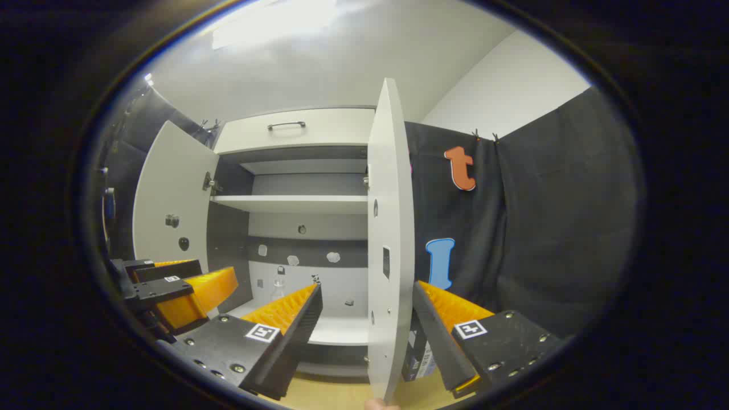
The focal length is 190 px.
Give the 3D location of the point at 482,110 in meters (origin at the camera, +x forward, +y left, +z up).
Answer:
(0.937, -0.845, 0.803)

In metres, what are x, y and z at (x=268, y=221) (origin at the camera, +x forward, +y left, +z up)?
(0.669, 0.395, -0.060)

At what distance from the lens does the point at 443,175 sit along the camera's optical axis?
0.82m

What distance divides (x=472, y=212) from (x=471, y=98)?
1.08m

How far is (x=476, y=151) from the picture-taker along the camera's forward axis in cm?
83.8

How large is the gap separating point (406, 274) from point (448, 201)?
740 mm

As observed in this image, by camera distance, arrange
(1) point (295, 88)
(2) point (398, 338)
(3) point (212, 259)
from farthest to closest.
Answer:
(1) point (295, 88) → (3) point (212, 259) → (2) point (398, 338)

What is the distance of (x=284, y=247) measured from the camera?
0.67 meters

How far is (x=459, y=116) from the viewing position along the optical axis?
1.20m

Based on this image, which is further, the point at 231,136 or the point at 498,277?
the point at 498,277

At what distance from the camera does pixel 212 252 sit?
0.42 m

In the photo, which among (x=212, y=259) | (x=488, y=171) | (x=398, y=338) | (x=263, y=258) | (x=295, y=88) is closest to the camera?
(x=398, y=338)

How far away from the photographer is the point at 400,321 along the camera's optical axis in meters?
0.15

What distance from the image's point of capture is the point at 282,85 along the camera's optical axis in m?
1.13

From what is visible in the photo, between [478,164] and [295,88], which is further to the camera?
[295,88]

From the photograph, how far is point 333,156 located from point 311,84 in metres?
1.31

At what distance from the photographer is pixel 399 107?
7.79 inches

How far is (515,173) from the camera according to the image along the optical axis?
2.319ft

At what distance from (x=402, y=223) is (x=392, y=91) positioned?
20.1 centimetres

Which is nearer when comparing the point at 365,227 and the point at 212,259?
the point at 212,259

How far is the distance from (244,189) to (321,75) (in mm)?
1286

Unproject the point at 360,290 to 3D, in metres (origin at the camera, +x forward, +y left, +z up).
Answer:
(0.674, 0.019, -0.377)

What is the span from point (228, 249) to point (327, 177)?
19.57 inches
